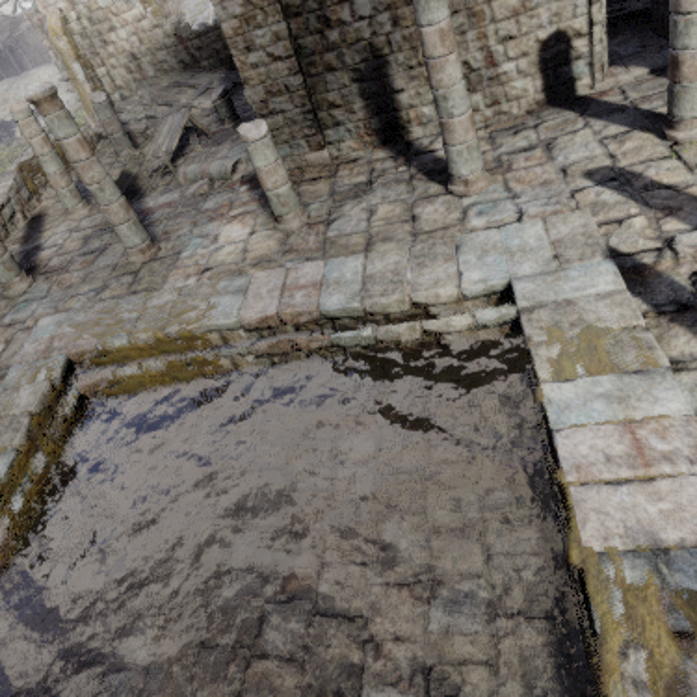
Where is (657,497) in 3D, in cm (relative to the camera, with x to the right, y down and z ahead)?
(257, 121, 554)

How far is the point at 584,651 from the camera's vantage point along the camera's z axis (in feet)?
16.9

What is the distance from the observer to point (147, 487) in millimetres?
8119

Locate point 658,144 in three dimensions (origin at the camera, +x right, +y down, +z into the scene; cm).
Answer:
(501, -339, 1000)

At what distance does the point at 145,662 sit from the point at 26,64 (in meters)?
79.5

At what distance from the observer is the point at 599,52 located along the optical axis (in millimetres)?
11709

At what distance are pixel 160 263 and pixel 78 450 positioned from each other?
179 inches

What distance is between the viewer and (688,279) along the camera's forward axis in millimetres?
7718

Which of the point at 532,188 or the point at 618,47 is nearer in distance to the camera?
the point at 532,188

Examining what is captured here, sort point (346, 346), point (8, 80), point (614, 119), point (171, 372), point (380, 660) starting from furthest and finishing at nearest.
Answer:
point (8, 80)
point (614, 119)
point (171, 372)
point (346, 346)
point (380, 660)

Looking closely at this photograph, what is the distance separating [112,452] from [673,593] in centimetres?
710

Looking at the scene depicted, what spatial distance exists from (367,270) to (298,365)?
1.82m

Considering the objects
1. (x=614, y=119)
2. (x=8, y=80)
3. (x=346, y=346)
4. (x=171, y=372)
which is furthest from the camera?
(x=8, y=80)

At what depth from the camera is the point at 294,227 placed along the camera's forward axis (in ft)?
37.7

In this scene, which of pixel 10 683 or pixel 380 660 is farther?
pixel 10 683

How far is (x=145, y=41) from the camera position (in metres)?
20.7

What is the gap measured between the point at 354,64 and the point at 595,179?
5.47m

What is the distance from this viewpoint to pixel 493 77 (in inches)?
477

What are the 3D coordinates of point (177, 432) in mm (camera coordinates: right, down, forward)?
(-2549, 1195, 8715)

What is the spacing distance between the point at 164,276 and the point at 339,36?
608cm

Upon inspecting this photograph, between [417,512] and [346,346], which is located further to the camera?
[346,346]

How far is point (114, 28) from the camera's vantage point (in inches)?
804

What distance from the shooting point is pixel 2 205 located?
16.2 m
